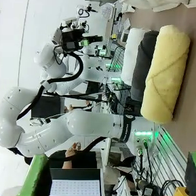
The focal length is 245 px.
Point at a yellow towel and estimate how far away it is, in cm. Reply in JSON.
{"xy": [166, 72], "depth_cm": 54.4}
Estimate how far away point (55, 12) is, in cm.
414.5
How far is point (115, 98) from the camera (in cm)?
247.6
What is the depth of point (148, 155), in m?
1.092
